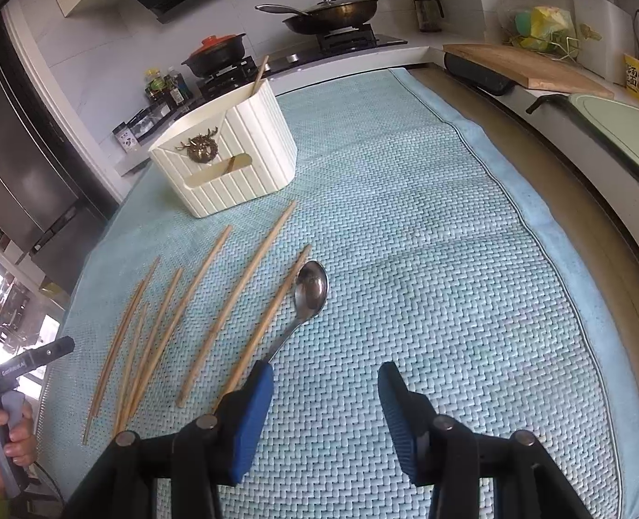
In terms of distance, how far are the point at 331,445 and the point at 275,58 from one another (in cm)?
134.2

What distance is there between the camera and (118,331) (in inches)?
11.35

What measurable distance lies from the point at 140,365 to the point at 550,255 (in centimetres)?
39.7

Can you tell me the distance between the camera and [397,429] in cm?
7.9

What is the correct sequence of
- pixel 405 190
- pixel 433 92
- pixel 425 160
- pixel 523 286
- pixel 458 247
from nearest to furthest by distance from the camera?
1. pixel 523 286
2. pixel 458 247
3. pixel 405 190
4. pixel 425 160
5. pixel 433 92

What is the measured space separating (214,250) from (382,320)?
0.197m

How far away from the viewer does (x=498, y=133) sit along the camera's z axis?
0.313 m

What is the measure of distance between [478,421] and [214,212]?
38.1cm

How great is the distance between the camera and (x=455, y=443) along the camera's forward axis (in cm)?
5.9

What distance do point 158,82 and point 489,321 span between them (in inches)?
54.99

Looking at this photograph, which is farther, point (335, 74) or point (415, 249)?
point (335, 74)

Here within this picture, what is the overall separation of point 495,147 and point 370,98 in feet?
0.972

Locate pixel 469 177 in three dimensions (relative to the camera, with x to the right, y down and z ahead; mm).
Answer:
(161, -93, 272)

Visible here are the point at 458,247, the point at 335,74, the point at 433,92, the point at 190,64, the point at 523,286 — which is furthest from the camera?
the point at 190,64

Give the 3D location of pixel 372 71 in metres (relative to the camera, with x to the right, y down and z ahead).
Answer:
(0.132, -0.489, 0.609)

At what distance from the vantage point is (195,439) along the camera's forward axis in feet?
0.205

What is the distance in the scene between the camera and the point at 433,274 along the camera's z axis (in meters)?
0.208

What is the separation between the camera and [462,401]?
144 millimetres

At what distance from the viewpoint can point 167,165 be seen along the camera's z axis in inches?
12.07

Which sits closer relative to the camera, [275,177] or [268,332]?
[268,332]

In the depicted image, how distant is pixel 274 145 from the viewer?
1.039 ft

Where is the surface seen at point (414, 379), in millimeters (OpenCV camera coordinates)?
(61, 75, 163)

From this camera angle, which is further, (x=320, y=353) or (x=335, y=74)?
(x=335, y=74)
